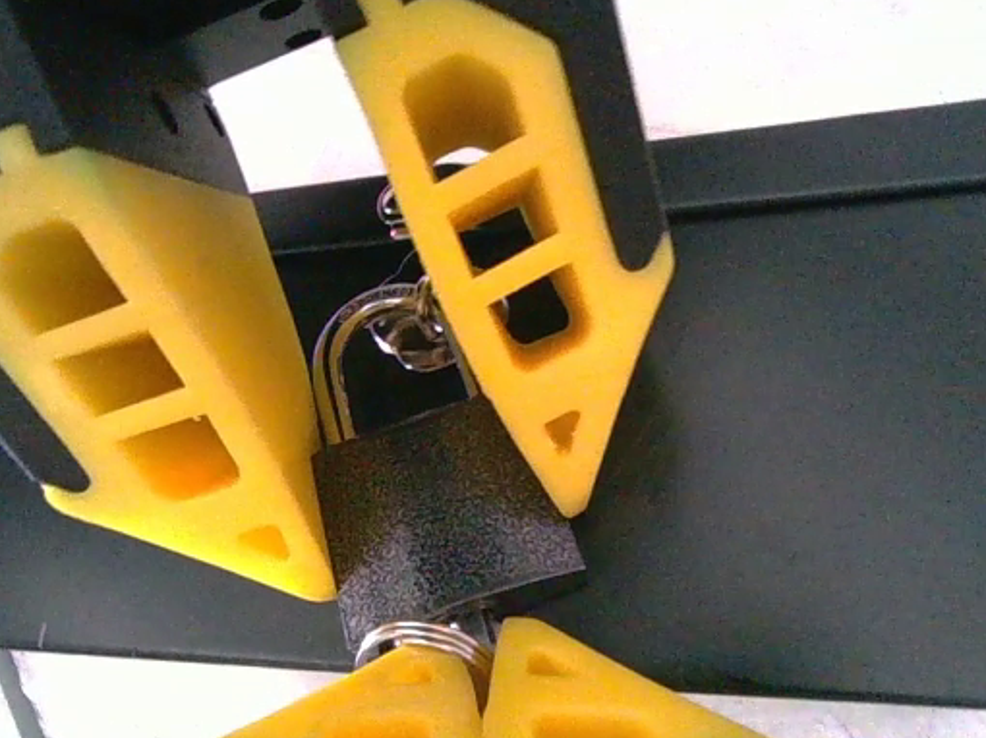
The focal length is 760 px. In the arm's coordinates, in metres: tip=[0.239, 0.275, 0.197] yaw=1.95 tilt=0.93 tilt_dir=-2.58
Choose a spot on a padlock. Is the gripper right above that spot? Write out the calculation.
Padlock: at (443, 528)
Spot straight below the gripper: (503, 681)
Offset right in the image ≈ -0.004 m
Offset up in the image ≈ 0.018 m
Image right, in the arm's axes = (cos(yaw), sin(yaw)) = (cos(1.95), sin(1.95)) = (-0.370, 0.929)
Image up, in the arm's axes = (-sin(yaw), cos(yaw)) = (-0.929, -0.370)
Move = offset right · image right + offset up · image up = -0.004 · (-0.370, 0.929) + 0.018 · (-0.929, -0.370) = (-0.015, -0.010) m
Target = tip + move = (0.239, 0.275) + (-0.015, -0.010) = (0.224, 0.265) m
Length of the move = √((-0.015)² + (-0.010)²) = 0.018 m
Lined up (within 0.02 m)? 0.018 < 0.02, so yes
